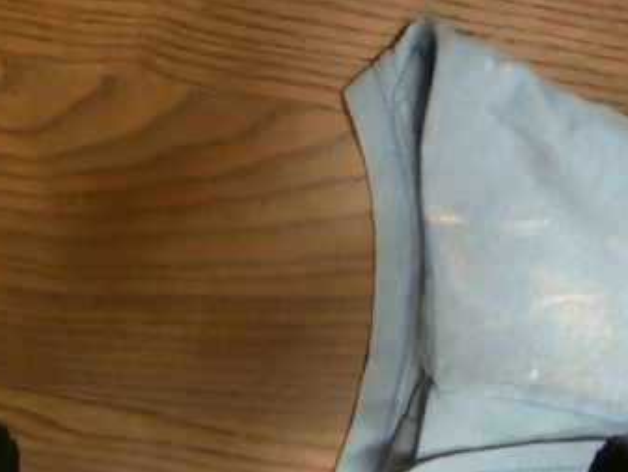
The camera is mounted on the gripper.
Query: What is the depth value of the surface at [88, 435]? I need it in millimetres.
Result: 230 millimetres.
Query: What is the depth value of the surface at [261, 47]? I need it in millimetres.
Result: 210 millimetres.
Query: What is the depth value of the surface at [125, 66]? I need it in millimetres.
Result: 211 millimetres.
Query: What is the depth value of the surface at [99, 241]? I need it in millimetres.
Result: 219 millimetres.
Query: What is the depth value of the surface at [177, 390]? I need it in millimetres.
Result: 228 millimetres.
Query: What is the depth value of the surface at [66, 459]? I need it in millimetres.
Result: 231 millimetres.
